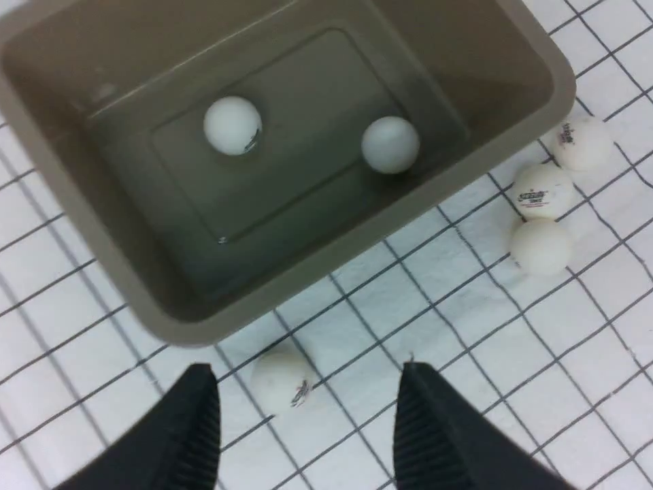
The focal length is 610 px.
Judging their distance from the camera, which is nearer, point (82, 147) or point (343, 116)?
point (82, 147)

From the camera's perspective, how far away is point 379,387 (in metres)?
0.42

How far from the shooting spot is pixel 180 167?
1.441 feet

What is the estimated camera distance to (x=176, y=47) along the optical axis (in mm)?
433

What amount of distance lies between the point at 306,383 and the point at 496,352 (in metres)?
0.14

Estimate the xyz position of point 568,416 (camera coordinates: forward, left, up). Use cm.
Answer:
(43.2, -16.6, -11.8)

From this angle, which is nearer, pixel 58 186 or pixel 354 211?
pixel 58 186

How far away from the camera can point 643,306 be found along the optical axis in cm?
45.9

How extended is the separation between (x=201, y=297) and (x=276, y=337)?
0.06 m

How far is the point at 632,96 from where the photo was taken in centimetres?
50.7

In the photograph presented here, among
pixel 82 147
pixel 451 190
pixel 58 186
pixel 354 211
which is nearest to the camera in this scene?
pixel 58 186

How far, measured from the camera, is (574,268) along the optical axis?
1.512ft

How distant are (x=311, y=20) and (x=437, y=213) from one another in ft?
0.58

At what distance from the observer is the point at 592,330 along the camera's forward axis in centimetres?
44.9

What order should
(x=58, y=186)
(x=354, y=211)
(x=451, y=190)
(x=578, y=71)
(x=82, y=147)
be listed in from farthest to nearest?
1. (x=578, y=71)
2. (x=354, y=211)
3. (x=82, y=147)
4. (x=451, y=190)
5. (x=58, y=186)

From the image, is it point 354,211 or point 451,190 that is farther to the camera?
point 354,211

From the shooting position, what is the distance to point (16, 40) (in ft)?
1.14

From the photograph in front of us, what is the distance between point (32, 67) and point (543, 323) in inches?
14.91

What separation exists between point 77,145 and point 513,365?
1.090ft

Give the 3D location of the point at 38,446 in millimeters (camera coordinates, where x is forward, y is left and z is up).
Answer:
(391, 187, -131)

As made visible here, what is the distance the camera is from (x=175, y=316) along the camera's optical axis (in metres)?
0.34

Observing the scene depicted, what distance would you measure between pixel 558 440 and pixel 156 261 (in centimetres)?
29.7

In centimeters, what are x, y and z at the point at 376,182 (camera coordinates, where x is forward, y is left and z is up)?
(45.1, -3.6, 4.6)
